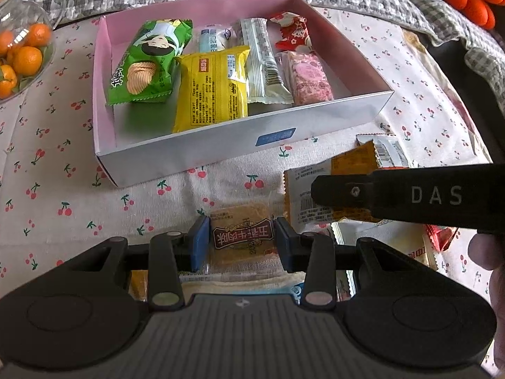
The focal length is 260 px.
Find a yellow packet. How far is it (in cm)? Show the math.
Location: (212, 87)
Edges: (179, 88), (247, 90)
Size in the image = √((247 − 179)² + (90 − 88)²) = 68 px
True size ≈ 5.3 cm
Depth = focal length × true size ÷ size in the image = 260 × 5.3 ÷ 68 = 20.3 cm
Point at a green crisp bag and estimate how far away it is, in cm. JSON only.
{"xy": [148, 63], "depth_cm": 19.7}
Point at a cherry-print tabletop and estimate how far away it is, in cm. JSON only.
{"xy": [35, 169], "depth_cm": 18.0}
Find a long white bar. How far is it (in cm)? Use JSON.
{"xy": [261, 61], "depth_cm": 22.3}
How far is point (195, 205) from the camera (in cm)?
18.1
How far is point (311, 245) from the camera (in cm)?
10.1
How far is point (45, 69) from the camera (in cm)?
24.5
